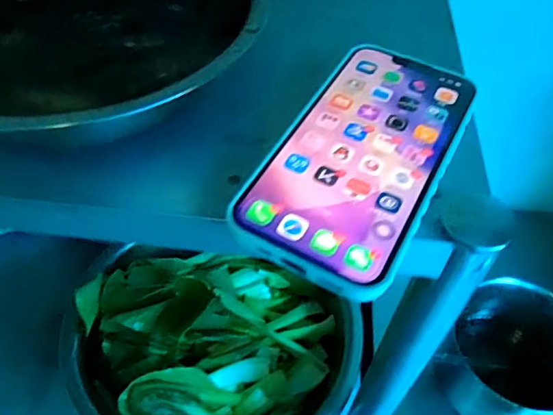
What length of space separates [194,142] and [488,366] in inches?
21.10

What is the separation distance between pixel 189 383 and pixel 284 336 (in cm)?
10.0

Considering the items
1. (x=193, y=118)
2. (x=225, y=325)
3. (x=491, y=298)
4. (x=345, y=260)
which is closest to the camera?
(x=345, y=260)

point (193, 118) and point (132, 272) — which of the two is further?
point (132, 272)

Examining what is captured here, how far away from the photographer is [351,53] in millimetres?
283

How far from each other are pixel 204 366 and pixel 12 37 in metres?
0.338

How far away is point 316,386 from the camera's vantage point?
50.9 cm

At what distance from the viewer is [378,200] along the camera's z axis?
0.222 m

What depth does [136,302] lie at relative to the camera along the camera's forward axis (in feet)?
1.647

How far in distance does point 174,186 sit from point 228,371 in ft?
0.960

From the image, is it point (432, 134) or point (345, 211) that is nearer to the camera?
point (345, 211)

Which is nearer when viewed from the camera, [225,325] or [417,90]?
[417,90]

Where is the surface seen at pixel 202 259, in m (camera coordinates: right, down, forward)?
(-0.079, 0.055, 0.547)

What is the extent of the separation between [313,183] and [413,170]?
4.7cm

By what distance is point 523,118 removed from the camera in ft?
2.347

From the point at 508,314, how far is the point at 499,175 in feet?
0.737

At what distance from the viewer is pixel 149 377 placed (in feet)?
1.456

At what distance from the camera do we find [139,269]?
0.503 metres

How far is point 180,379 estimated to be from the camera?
456 mm

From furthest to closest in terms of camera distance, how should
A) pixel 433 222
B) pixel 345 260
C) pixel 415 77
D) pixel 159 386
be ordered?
pixel 159 386, pixel 415 77, pixel 433 222, pixel 345 260

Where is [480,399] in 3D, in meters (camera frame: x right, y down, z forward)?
(0.228, 0.215, 0.573)

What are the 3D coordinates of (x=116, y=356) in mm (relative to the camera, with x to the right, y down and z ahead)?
(-150, 140, 479)

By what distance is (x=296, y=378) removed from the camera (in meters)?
0.505
